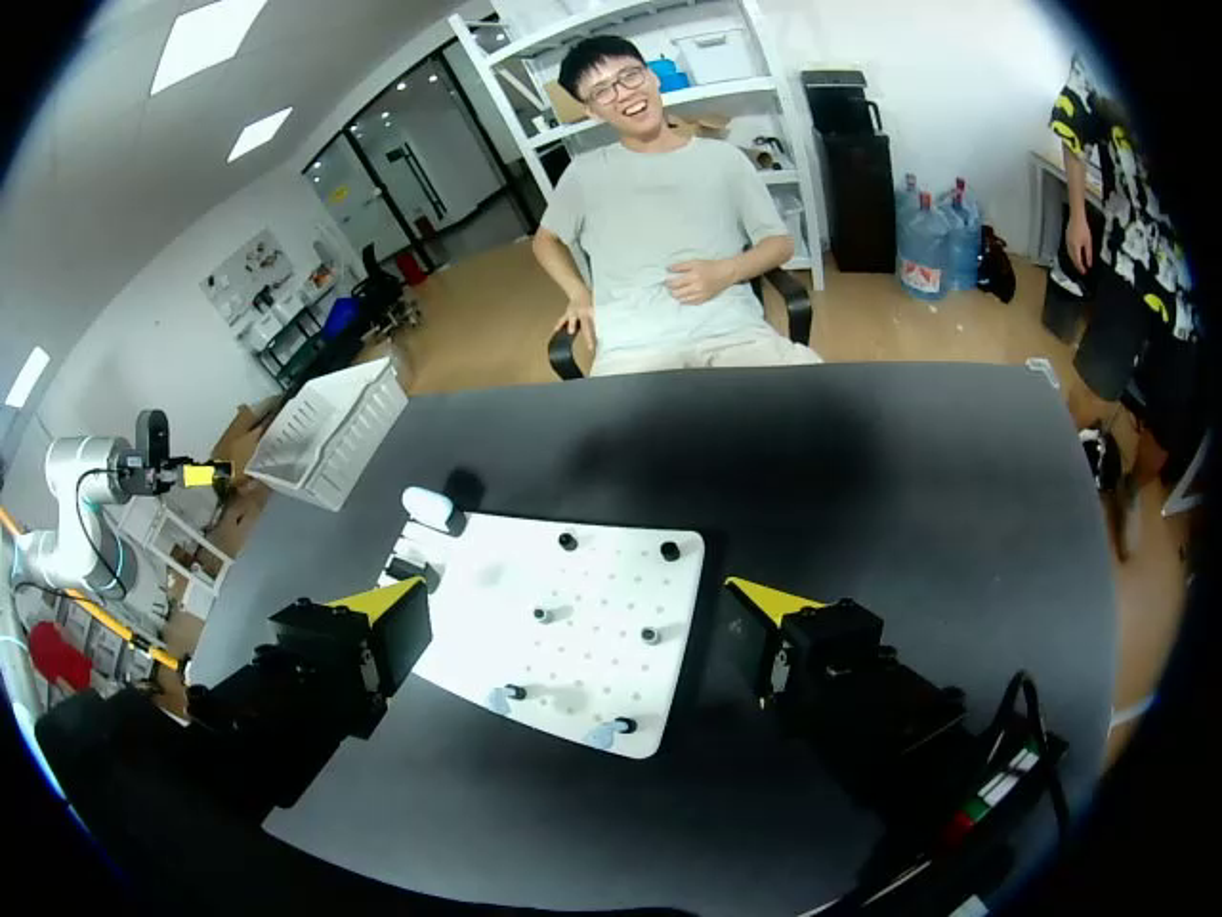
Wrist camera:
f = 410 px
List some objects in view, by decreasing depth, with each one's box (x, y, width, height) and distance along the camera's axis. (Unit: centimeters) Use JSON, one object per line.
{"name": "black office chair", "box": [351, 243, 52, 84], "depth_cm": 309.6}
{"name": "white storage box", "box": [246, 357, 161, 155], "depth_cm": 65.4}
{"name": "white pegboard", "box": [388, 514, 317, 244], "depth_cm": 25.7}

